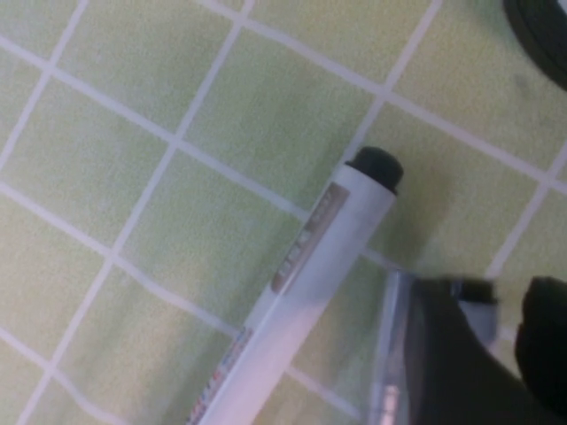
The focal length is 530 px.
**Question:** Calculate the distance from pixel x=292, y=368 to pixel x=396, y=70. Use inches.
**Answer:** Around 3.6 inches

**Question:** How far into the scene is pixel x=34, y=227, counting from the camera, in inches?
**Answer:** Around 6.8 inches

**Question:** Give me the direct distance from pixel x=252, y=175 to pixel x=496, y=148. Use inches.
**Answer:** Around 2.7 inches

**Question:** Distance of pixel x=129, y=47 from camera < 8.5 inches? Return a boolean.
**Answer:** True

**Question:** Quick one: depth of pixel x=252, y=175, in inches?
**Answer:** Around 6.3 inches

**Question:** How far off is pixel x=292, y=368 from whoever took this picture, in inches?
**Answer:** Around 6.1 inches

